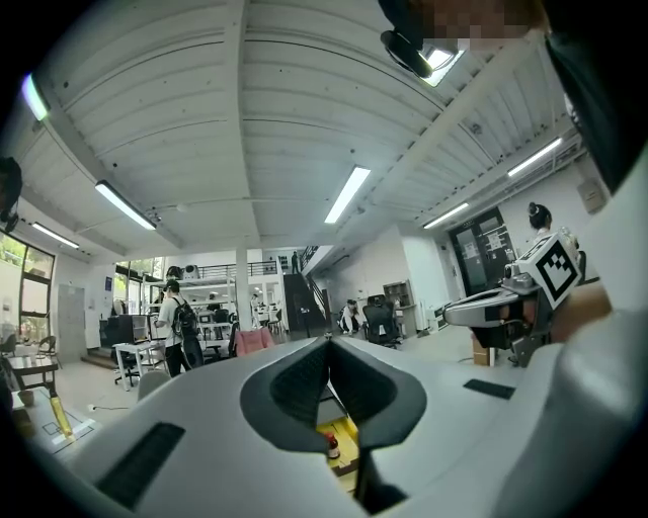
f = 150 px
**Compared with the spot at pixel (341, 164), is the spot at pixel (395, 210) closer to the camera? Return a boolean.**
False

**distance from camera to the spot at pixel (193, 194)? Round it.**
1.7 m

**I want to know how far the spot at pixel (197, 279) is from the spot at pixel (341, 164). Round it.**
3.2 m

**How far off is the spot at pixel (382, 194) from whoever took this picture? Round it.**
2.3 m

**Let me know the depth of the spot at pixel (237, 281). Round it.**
3.0 m

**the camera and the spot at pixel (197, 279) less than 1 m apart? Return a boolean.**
False

